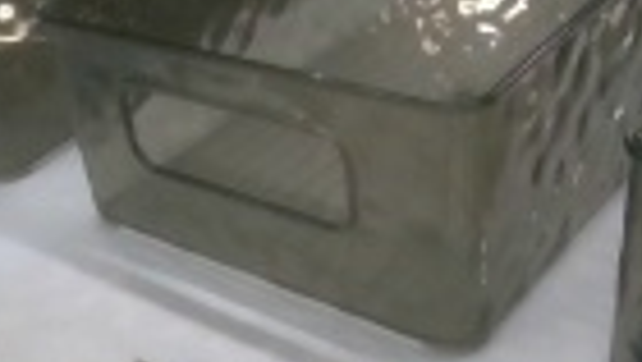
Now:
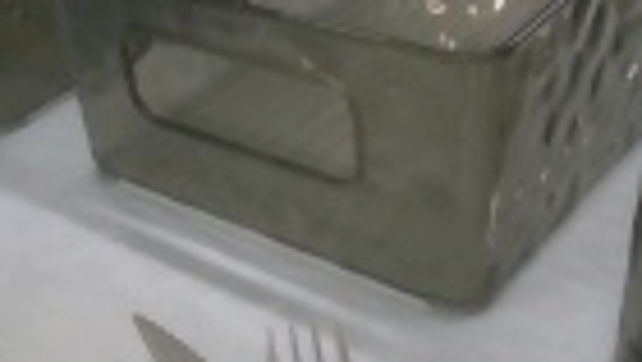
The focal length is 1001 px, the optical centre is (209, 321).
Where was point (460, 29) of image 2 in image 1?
[455, 70]
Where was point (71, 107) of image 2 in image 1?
[72, 156]
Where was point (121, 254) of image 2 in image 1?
[123, 300]
